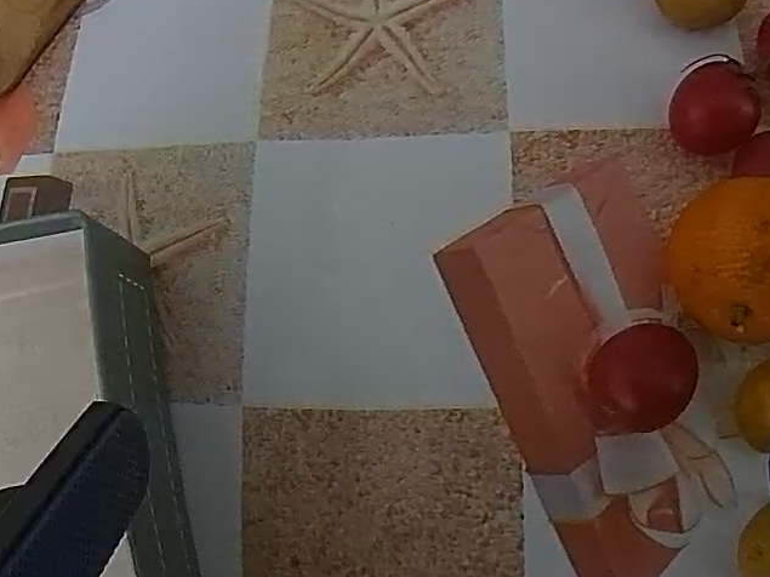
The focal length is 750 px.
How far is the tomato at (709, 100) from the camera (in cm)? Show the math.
Actual span ≈ 2.1 cm
Endpoints: (698, 66), (727, 152)
Span in the image = √((727 - 698)² + (152 - 66)²) = 91 px
Distance from the camera = focal length × actual span / span in the image = 750 × 2.1 / 91 = 17.3 cm
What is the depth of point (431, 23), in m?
0.195
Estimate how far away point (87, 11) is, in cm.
20.4
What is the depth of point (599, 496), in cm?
15.5
